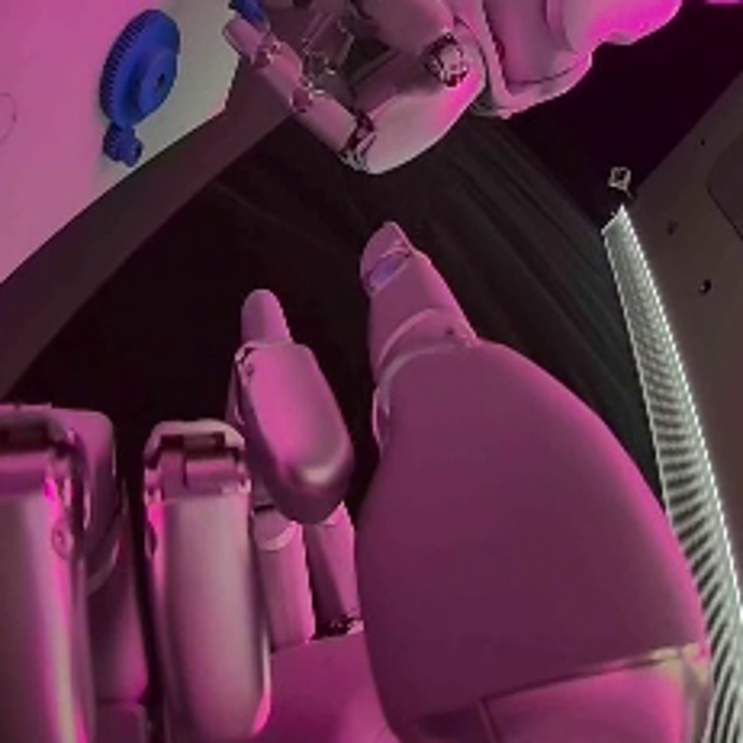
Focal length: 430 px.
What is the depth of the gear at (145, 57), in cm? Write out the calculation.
True size: about 5.9 cm
Edge pixels: (112, 124), (166, 18)
Apparent size = sqrt((166 - 112)^2 + (124 - 18)^2) = 119 px
Distance from the camera = focal length * true size / apparent size = 430 * 5.9 / 119 = 21.3 cm
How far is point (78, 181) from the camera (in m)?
0.223
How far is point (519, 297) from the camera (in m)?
1.456
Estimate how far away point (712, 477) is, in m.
1.480
